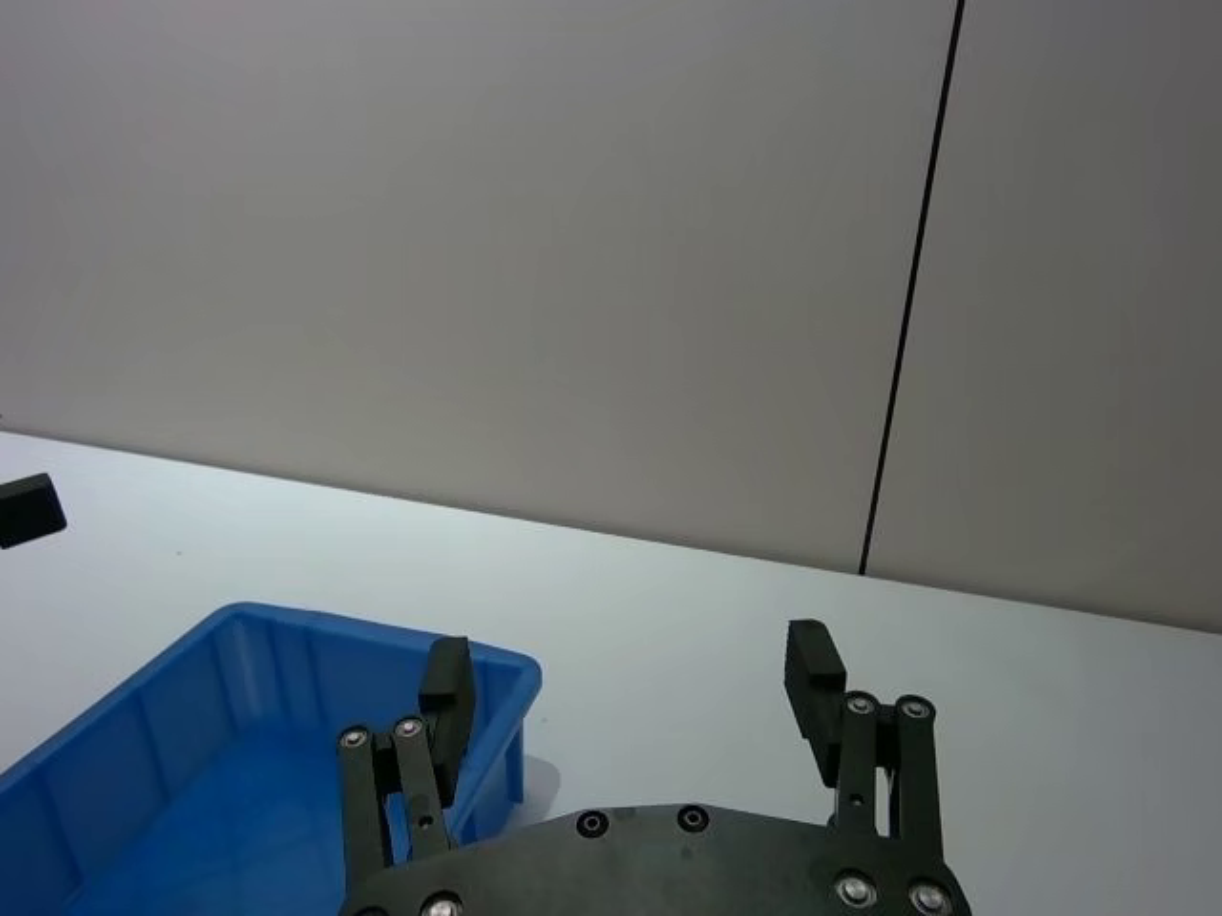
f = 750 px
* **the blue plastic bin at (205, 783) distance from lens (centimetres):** 36.5
